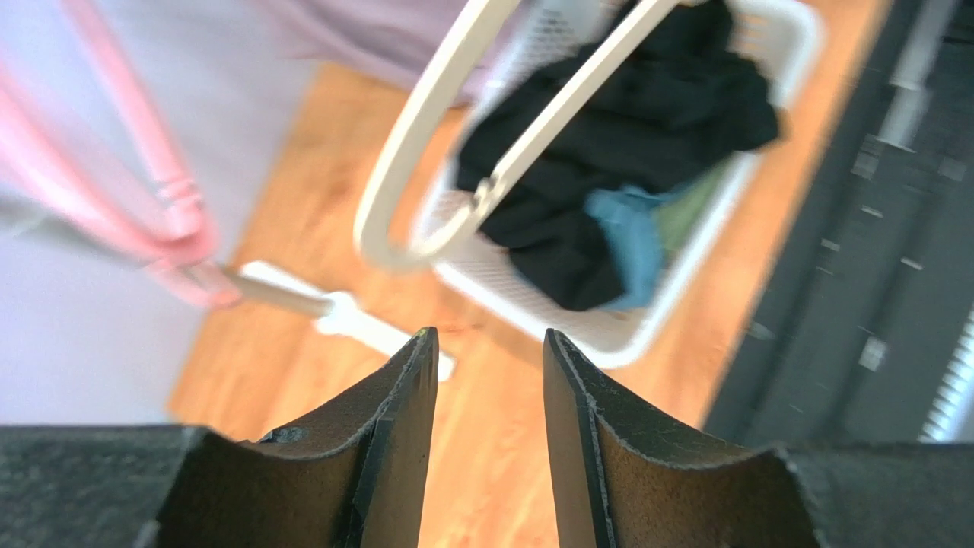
Is the part of the white basket @ (x=779, y=29) lost if only the right half of the frame is kept? No.
If the camera rolled a half turn around its lens axis, which side of the image would the black garment @ (x=678, y=111) be on, left or right? Left.
